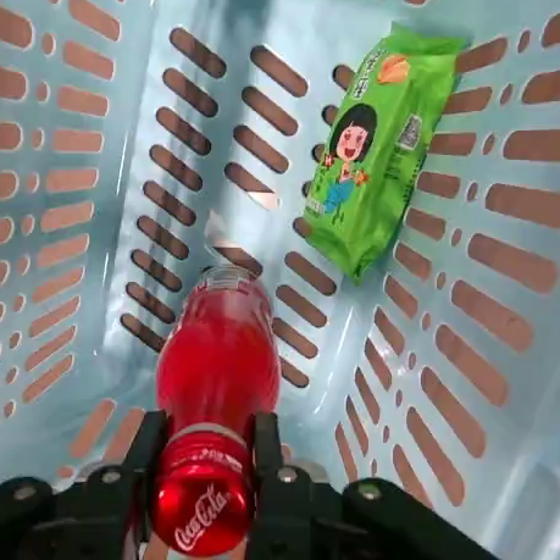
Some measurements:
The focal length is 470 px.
So how far away from us is the green snack in this picture? Measure in cm.
=> 22.4 centimetres.
open gripper how much for the green snack? Measure in cm.
=> 5.0 centimetres.
Tell me how long the green snack is, end to end. Measure in cm.
=> 11.9 centimetres.
What is the depth value of the red cola bottle? Measure in cm.
=> 15.9 centimetres.
